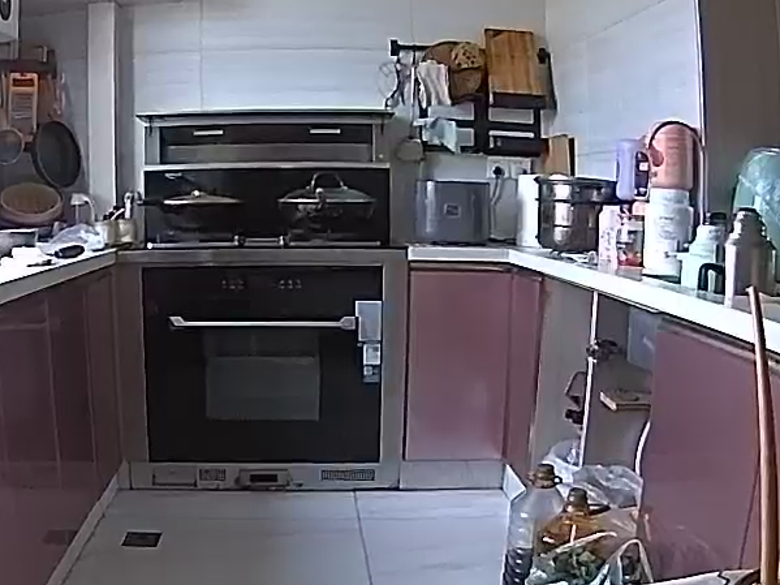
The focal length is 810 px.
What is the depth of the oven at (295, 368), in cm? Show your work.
Physical span ≈ 86.9 cm
Endpoints: (128, 368), (403, 368)
Span in the image = 403 - 128 = 275 px
Depth = focal length × physical span / span in the image = 810 × 86.9 / 275 = 256.0 cm
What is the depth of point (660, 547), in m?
1.39
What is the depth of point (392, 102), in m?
2.84
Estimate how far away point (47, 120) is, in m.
2.80
